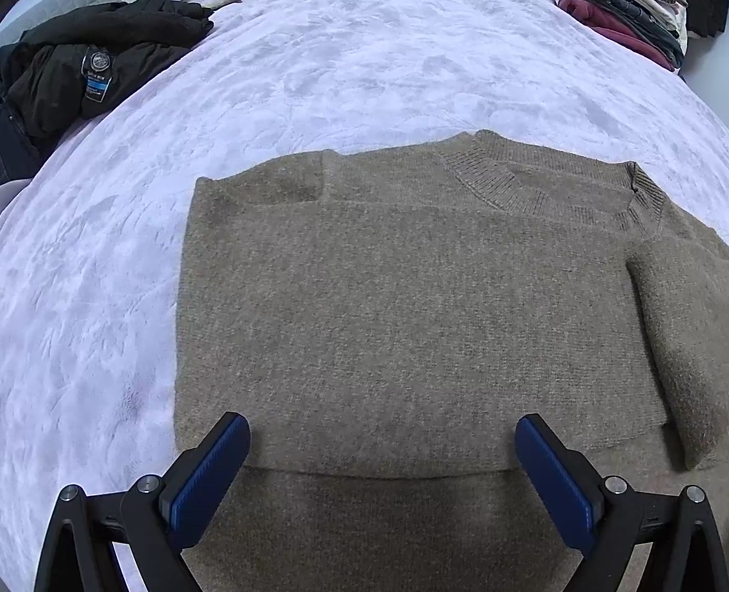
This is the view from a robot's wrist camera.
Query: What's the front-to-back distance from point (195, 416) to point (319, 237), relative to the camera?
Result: 0.040 m.
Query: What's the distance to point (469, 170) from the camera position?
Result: 0.185 m.
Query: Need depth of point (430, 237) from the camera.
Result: 0.163 m.
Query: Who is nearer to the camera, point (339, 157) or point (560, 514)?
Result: Point (560, 514).
